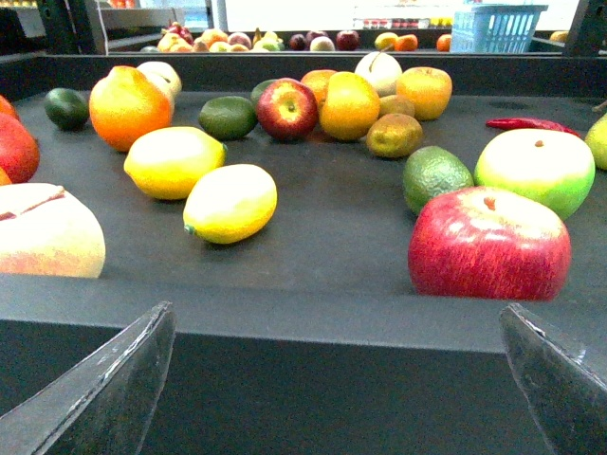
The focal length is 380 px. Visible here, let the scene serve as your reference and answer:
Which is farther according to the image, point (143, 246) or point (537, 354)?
point (143, 246)

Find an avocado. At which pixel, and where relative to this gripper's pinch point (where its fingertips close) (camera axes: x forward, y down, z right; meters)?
(436, 176), offset (0.205, -0.068, 0.100)

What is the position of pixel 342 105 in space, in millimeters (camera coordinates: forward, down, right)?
(491, -165, 51)

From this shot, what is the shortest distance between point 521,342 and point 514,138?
0.866 feet

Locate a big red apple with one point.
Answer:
(490,243)

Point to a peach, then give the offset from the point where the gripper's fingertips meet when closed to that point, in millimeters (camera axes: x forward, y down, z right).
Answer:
[47, 232], offset (105, -22, -148)

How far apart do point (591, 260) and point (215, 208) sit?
0.272m

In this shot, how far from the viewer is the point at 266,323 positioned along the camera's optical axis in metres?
0.146

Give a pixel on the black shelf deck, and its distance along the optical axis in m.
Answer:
(332, 257), 0.291 m

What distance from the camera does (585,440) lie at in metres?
0.074

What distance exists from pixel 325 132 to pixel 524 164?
0.305 meters

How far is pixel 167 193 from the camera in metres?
0.355

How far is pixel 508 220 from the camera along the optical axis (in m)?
0.193

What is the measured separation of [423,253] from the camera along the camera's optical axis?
0.208 m

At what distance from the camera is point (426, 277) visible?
0.206 meters

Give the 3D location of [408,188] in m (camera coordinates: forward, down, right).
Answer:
(0.328, -0.039, 0.091)

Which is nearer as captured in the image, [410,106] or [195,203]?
[195,203]

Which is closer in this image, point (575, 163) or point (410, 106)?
point (575, 163)

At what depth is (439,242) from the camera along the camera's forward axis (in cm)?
20.0

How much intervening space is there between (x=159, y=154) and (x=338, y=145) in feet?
0.826

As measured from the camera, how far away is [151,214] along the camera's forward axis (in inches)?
13.65

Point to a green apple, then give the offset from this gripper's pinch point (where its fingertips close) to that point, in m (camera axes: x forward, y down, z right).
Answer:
[536, 170], offset (0.179, -0.069, 0.166)
